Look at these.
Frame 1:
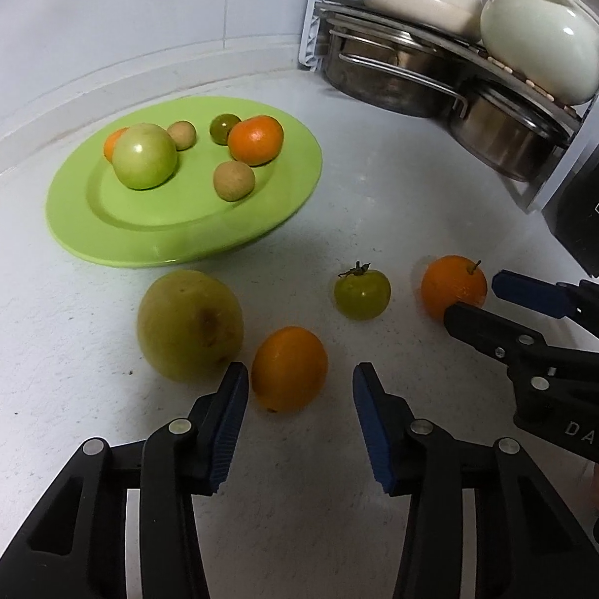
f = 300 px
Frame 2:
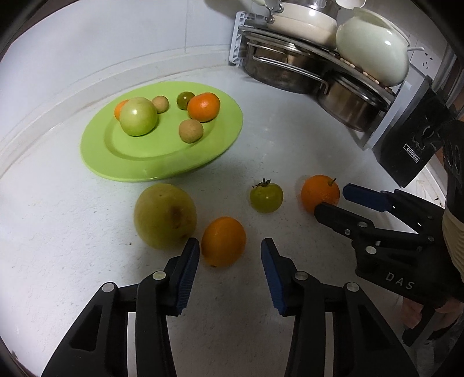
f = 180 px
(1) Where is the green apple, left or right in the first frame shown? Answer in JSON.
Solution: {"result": "left"}
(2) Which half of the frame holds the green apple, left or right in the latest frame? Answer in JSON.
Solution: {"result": "left"}
